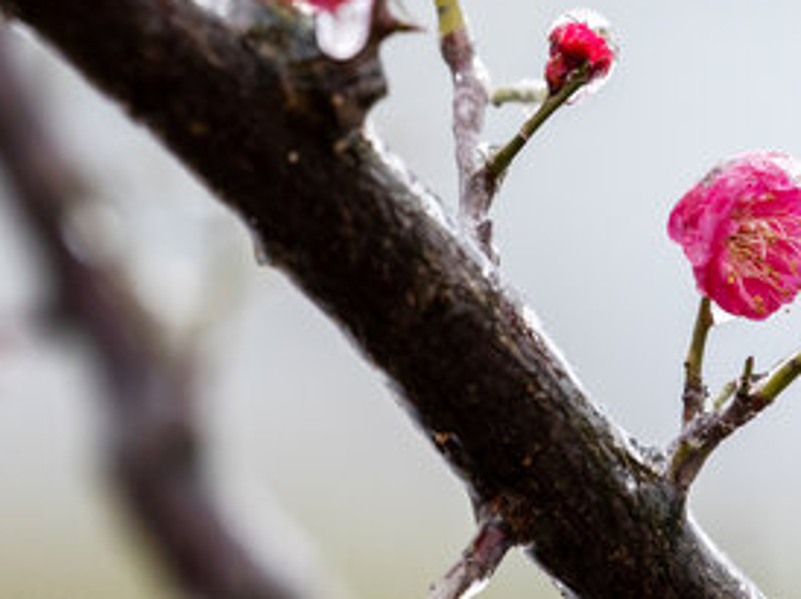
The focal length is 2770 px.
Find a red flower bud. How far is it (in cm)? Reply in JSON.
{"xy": [749, 232], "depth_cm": 36.2}
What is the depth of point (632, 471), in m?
0.333
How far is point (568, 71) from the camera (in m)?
0.359
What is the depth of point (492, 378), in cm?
32.0
